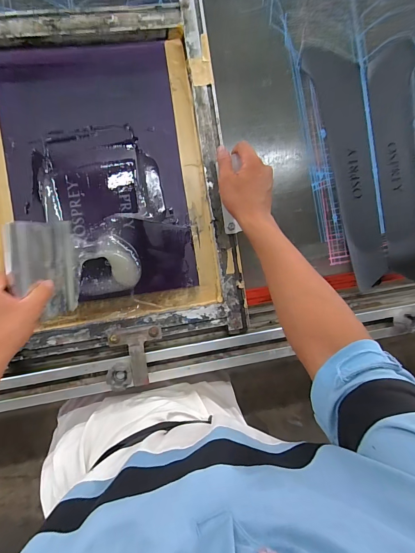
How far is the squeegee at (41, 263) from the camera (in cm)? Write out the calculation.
Edges: (44, 222), (44, 321)
Actual size ≈ 14.1 cm
Apparent size = 321 − 222 = 99 px
Focal length ≈ 300 px
Distance = focal length × actual size ÷ apparent size = 300 × 14.1 ÷ 99 = 42.7 cm
